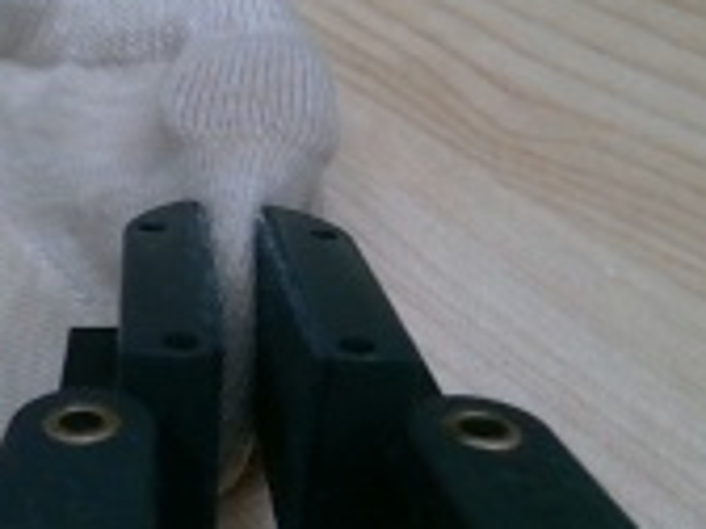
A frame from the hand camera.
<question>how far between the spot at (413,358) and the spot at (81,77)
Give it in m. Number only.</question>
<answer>0.063</answer>
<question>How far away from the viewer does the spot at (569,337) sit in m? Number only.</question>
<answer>0.136</answer>
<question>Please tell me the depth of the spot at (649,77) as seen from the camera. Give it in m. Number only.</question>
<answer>0.170</answer>
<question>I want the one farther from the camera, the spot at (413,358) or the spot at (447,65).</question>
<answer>spot at (447,65)</answer>
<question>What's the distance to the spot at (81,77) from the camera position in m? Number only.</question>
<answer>0.114</answer>
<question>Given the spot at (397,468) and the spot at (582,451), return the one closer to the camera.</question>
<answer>spot at (397,468)</answer>
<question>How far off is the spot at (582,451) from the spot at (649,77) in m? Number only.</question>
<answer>0.074</answer>
